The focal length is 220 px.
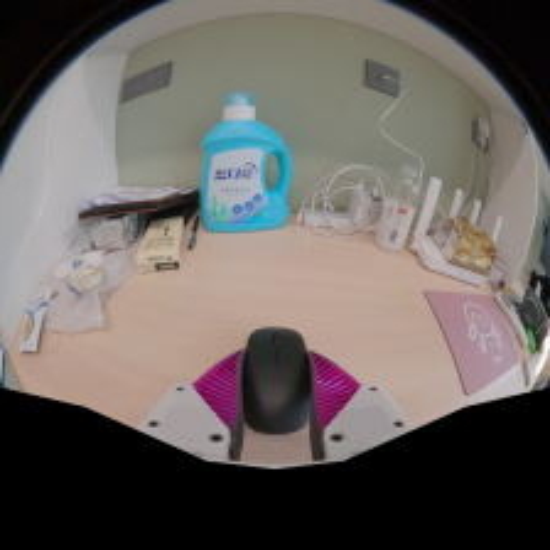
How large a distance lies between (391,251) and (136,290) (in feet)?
1.545

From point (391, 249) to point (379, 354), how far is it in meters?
0.263

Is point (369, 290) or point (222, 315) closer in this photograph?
point (222, 315)

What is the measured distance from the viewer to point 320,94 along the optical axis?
0.334m

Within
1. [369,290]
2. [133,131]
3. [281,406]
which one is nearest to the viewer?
[281,406]

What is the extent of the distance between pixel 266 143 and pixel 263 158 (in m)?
0.029

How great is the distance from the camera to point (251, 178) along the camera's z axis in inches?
13.99

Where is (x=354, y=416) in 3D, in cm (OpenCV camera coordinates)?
(3.5, 6.2, 7.4)

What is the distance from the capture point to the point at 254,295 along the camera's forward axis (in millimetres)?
279

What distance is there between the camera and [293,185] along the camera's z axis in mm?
470

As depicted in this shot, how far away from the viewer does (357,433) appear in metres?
0.062

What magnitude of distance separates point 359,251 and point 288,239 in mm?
141

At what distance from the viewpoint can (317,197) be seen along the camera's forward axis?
47.8 cm

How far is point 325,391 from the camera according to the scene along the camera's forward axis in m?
0.100

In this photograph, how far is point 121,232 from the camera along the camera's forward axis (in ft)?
1.046

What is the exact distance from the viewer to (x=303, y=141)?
1.336 ft

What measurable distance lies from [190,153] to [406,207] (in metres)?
0.493

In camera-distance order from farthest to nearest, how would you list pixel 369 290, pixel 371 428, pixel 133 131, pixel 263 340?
pixel 133 131
pixel 369 290
pixel 263 340
pixel 371 428

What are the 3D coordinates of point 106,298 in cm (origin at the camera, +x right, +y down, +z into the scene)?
(-24.4, 3.5, 23.7)

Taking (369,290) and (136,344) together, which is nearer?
(136,344)

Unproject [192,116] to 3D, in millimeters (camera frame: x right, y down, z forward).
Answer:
(-195, -372, 374)

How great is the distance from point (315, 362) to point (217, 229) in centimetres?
34.0

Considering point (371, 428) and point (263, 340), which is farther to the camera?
point (263, 340)
